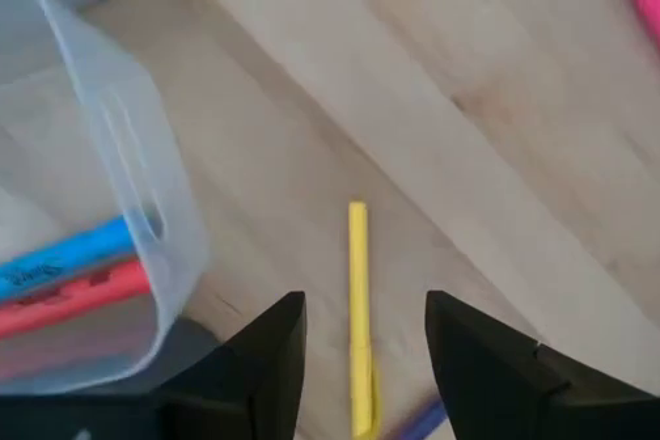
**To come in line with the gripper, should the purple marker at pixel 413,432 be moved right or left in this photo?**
Left

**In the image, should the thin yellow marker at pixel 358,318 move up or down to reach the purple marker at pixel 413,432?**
Down

